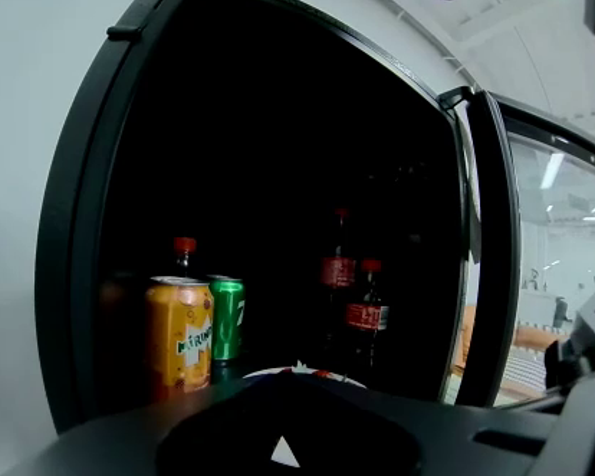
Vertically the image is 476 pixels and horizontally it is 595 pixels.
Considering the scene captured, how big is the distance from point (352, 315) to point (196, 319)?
0.199 meters

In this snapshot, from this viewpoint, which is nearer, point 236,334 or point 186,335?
point 186,335

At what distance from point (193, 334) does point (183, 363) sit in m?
0.025

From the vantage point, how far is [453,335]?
0.213 meters

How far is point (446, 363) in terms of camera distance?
21.2cm

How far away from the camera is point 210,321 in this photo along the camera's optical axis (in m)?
0.167

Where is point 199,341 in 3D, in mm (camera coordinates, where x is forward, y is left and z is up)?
(151, 79, -83)

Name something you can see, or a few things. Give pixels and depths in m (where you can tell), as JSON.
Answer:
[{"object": "glass fridge door", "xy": [538, 281]}, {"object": "cans", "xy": [181, 334], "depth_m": 0.140}]

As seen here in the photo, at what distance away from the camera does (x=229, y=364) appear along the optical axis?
0.247 metres

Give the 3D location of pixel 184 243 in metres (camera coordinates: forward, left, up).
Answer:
(0.224, 0.126, -0.005)

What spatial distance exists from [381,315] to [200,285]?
0.220 meters

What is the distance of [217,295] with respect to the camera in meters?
0.255

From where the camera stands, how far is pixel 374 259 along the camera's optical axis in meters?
0.287

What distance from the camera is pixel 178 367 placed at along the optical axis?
13.5 centimetres

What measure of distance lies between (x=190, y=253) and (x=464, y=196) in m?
0.333

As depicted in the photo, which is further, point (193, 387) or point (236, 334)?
point (236, 334)

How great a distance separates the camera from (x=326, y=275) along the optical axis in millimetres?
322
